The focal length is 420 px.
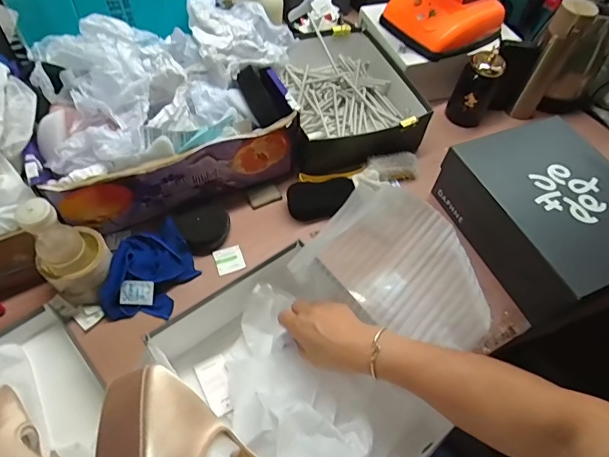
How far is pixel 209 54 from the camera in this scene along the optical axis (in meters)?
0.654

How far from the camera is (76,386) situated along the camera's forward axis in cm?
57.0

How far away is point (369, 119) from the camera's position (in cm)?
85.2

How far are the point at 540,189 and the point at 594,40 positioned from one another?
0.374 metres

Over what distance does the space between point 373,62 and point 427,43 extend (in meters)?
0.123

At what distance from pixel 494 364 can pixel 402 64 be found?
2.001ft

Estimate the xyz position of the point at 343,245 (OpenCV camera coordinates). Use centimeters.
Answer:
(5.1, 2.3, 55.0)

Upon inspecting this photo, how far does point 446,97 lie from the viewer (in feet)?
2.940

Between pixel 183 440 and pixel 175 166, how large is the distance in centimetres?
42.6

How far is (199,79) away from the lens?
0.693 m

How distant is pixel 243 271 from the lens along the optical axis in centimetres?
66.0

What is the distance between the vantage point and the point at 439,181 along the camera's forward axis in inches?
29.48

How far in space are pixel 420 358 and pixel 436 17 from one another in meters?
0.667

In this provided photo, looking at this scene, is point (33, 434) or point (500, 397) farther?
point (33, 434)

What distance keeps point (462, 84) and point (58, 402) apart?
880mm

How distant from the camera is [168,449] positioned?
29.5 centimetres

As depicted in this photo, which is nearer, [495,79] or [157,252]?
[157,252]

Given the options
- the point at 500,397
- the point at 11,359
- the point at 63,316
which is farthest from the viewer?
the point at 63,316

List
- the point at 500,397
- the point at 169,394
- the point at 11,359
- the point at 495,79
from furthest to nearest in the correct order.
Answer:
1. the point at 495,79
2. the point at 11,359
3. the point at 500,397
4. the point at 169,394

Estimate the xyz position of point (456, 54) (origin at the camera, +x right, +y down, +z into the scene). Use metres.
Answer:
(0.304, -0.350, 0.836)

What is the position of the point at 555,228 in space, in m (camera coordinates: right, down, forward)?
(0.370, 0.000, 0.615)

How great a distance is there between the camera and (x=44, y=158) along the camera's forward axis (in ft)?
2.022

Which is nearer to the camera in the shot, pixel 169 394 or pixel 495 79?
pixel 169 394
